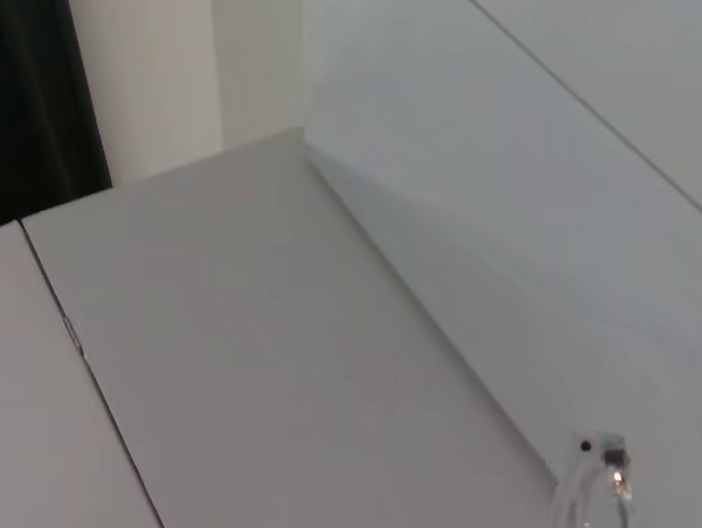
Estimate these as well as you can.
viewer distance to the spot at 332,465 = 22.8 inches
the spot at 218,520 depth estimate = 21.7 inches
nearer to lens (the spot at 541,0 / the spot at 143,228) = the spot at 541,0
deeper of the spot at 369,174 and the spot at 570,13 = the spot at 369,174
